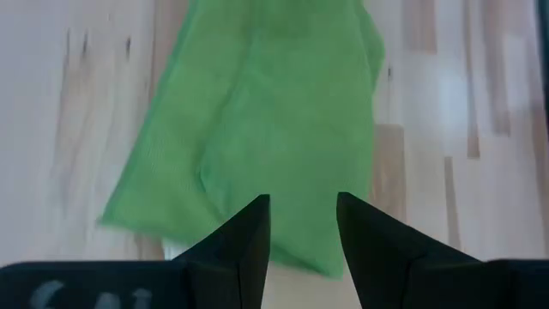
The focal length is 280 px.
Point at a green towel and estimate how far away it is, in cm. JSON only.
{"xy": [258, 128], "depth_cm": 21.3}
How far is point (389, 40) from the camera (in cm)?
25.4
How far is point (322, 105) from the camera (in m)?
0.230
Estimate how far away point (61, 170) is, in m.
0.177
